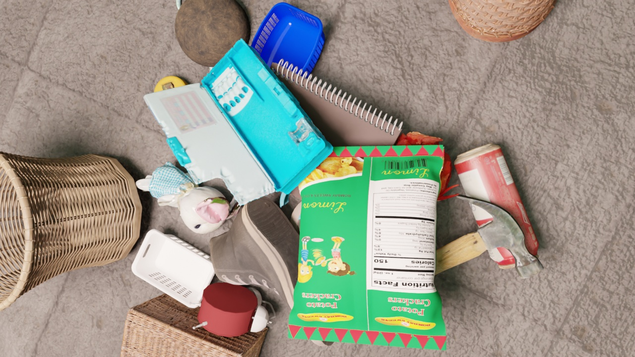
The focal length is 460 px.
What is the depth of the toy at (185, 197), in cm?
72.0
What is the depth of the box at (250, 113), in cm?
62.2
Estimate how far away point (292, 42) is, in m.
0.677
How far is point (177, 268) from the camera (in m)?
0.715
